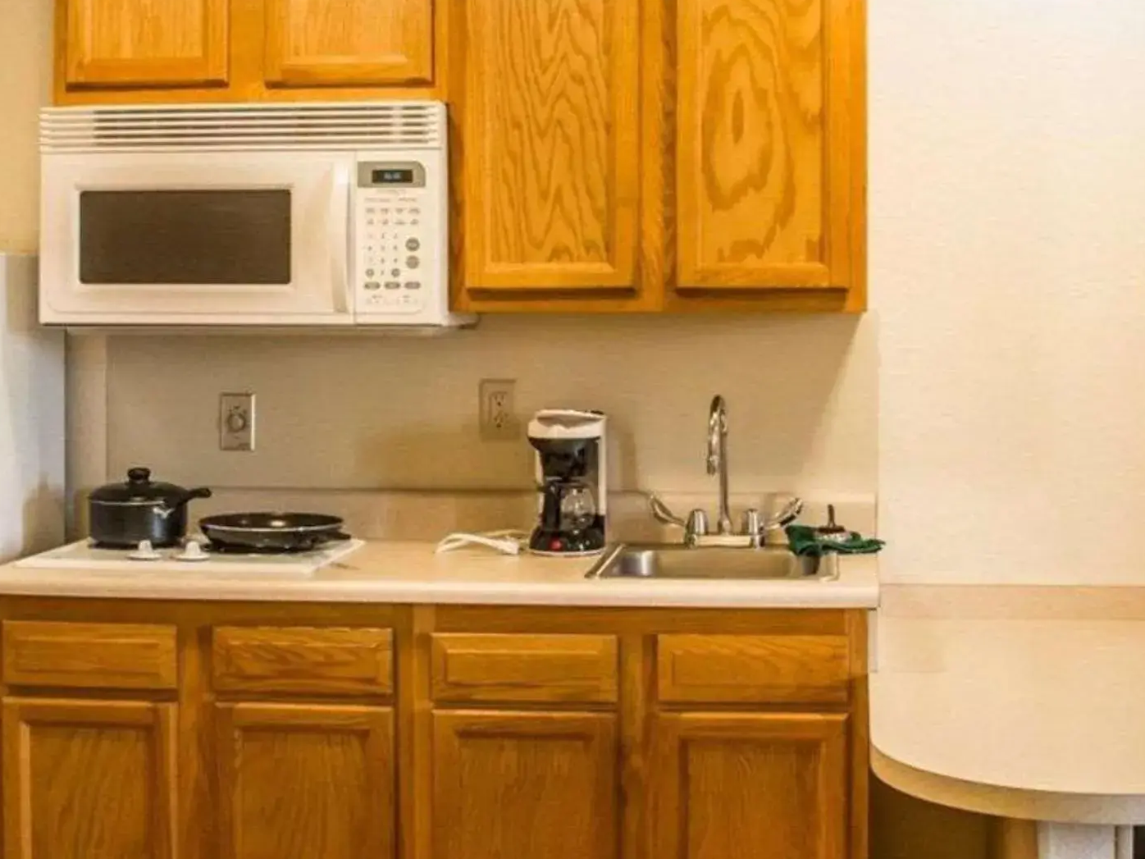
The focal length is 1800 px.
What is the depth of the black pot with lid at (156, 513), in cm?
335.4
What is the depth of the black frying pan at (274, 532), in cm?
328.9
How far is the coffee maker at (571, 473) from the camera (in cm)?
337.9
